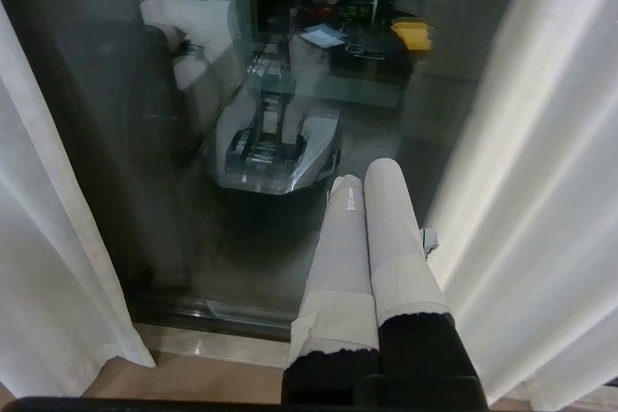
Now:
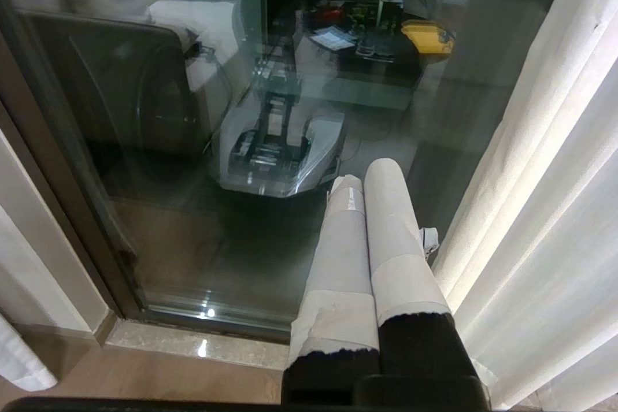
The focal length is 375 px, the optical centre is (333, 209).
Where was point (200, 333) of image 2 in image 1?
[202, 332]
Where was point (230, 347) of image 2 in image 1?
[232, 346]
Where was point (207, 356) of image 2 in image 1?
[208, 355]
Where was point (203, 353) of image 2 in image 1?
[204, 352]
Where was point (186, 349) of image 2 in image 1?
[187, 348]
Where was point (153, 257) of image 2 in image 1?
[151, 255]
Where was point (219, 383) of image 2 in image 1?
[218, 381]
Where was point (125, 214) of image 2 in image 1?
[123, 213]
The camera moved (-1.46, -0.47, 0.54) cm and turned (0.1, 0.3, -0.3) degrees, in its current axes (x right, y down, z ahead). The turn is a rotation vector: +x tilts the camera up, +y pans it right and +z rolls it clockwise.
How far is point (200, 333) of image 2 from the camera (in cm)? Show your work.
In image 1: (202, 332)
Lens distortion: small
With the camera's turn undone = (202, 332) rotated by (-0.1, -0.3, 0.3) degrees = (199, 332)
Shift in x = 199 - 200 = -1 px, too small to triangulate
Estimated depth ≈ 118.1 cm
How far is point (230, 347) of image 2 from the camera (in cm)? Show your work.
In image 1: (232, 346)
Lens distortion: small
With the camera's turn undone = (232, 346) rotated by (-0.1, -0.3, 0.3) degrees = (229, 346)
Shift in x = 229 - 230 = -1 px, too small to triangulate
Estimated depth ≈ 115.9 cm
